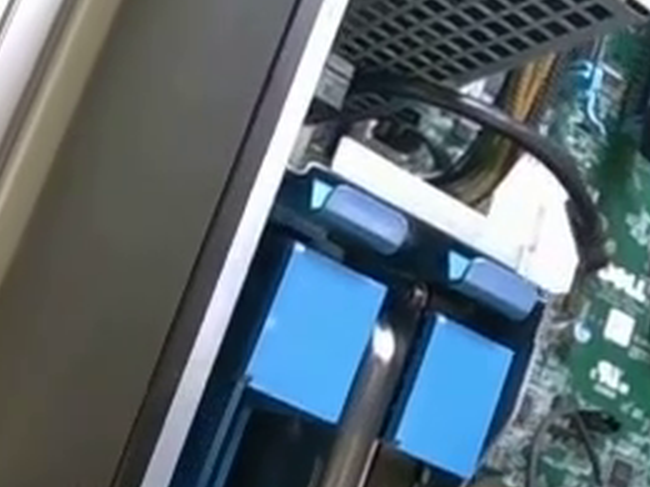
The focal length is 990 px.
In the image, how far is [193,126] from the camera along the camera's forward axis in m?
0.183

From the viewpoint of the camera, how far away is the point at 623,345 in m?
0.387

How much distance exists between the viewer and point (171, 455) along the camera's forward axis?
0.144 meters

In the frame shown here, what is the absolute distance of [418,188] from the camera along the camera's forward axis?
182 mm

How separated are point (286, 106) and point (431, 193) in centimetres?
4.0

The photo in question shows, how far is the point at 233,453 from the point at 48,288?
0.073m

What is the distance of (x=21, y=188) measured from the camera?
0.307 m

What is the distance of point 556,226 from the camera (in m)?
0.361

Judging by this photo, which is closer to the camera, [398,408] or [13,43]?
[398,408]

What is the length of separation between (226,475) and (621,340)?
0.785 ft

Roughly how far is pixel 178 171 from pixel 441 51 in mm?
91

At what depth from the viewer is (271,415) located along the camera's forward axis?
0.189m

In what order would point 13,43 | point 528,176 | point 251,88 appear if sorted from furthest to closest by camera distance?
point 528,176 → point 13,43 → point 251,88

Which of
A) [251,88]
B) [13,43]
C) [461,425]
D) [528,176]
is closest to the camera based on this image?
[251,88]

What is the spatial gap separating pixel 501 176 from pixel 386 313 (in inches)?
3.87

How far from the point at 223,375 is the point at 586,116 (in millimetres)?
252

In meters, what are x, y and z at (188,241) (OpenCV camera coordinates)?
(-0.022, 0.000, 0.157)

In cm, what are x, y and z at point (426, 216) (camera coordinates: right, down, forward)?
(1.9, -0.5, 18.2)

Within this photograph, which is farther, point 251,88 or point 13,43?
point 13,43

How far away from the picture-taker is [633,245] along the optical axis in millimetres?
393

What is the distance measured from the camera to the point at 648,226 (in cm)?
39.8

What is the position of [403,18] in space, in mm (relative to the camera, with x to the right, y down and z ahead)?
(19, -53, 239)

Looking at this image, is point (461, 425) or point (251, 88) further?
point (461, 425)
